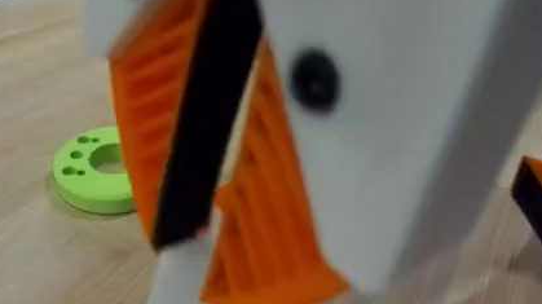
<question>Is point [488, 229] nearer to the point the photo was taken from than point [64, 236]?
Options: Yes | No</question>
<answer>No</answer>
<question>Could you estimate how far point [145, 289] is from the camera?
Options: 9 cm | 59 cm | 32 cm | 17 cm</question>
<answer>32 cm</answer>
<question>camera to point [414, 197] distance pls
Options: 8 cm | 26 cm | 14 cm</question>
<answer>8 cm</answer>
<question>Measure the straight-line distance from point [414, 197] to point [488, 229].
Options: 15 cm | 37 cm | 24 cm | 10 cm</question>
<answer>37 cm</answer>
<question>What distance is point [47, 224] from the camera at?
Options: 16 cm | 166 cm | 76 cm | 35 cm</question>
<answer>35 cm</answer>
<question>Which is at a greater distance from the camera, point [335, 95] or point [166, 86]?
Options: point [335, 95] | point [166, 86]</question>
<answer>point [166, 86]</answer>
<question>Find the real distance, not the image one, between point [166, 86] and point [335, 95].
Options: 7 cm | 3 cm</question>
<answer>7 cm</answer>
